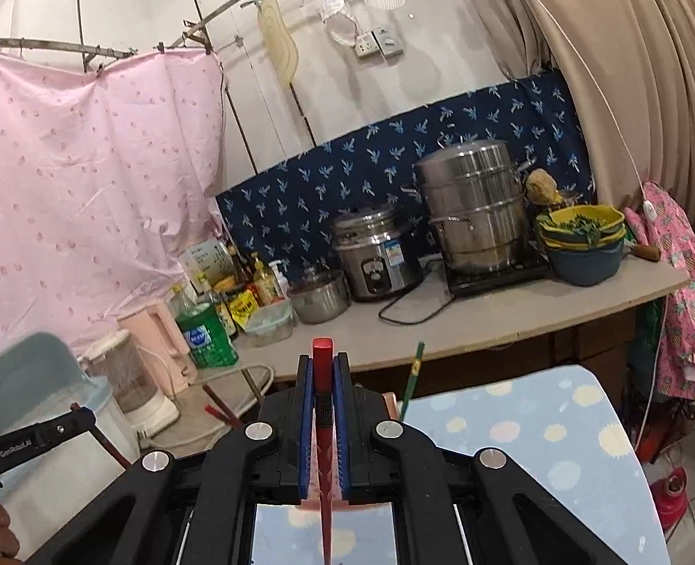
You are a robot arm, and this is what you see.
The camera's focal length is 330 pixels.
What depth does the camera see the point at (x=209, y=43) at in m?
=> The camera is 1.092 meters from the point at (x=209, y=43).
what is distance of the point at (x=211, y=324) to the camera
[m]
=> The camera is 0.849 meters from the point at (x=211, y=324).
Range to the point at (x=446, y=126) in m?
=> About 1.002 meters.
How far would I have to move to get from the point at (x=209, y=43) to the point at (x=446, y=126) in a straight line in m?
=> roughly 1.070 meters
Need depth of the point at (x=380, y=20) from the camera. [m]
=> I'd estimate 0.994 meters.
How far does the point at (x=303, y=344) lie from the point of view of this shot in m?
=> Roughly 0.884 meters from the viewpoint.
i need the depth for the point at (x=472, y=136)
[m]
=> Looks like 0.996 meters.
